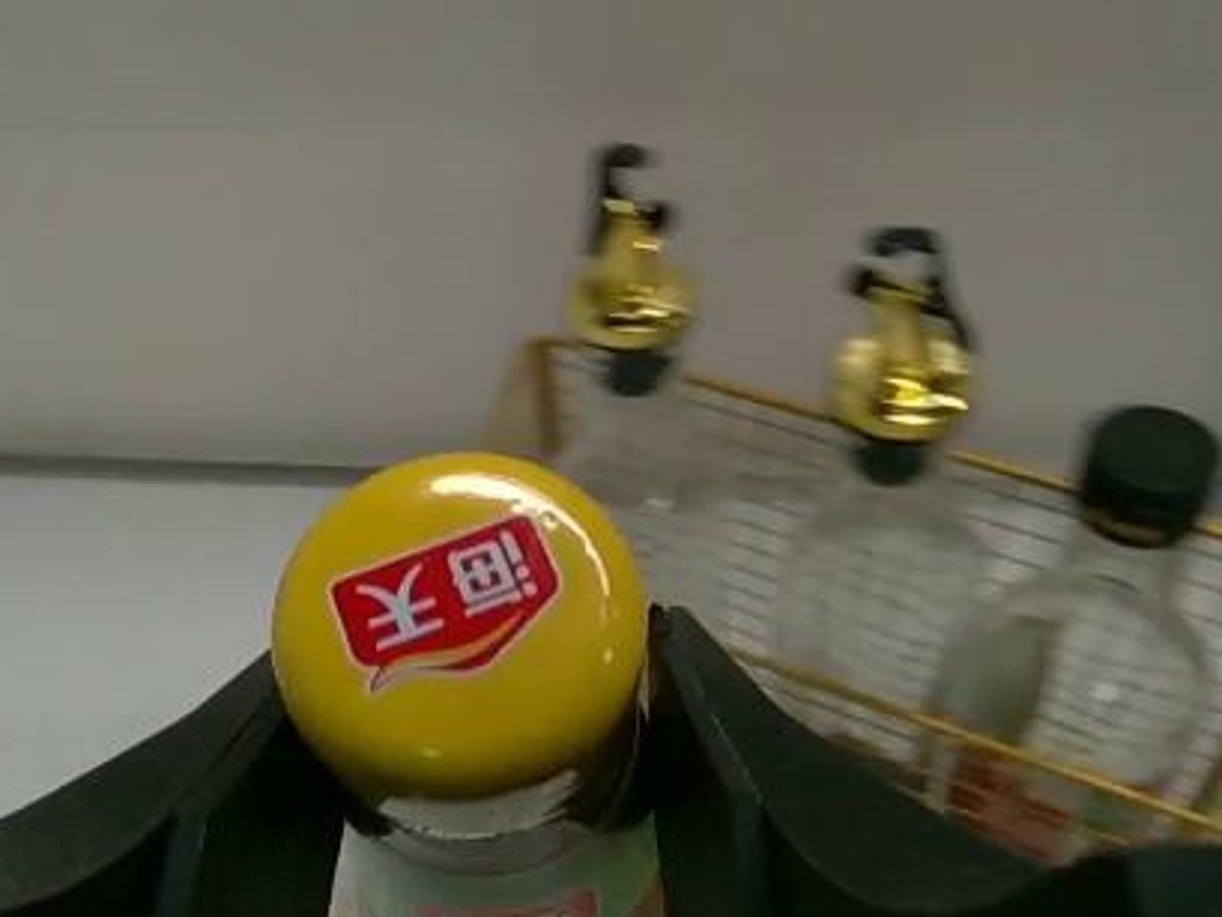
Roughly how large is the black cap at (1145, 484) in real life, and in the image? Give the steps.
True span ≈ 3.3 cm
Opposite edges: (1131, 541), (1165, 408)
Span in the image = sqrt((1165 - 1131)^2 + (541 - 408)^2) = 137 px
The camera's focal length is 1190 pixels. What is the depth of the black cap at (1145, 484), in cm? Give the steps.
Distance = focal length * true span / span in the image = 1190 * 3.3 / 137 = 28.7 cm
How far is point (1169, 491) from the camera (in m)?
0.264
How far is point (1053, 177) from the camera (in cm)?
53.3
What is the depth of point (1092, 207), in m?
0.540
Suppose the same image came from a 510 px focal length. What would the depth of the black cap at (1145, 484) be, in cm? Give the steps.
Distance = focal length * true span / span in the image = 510 * 3.3 / 137 = 12.3 cm
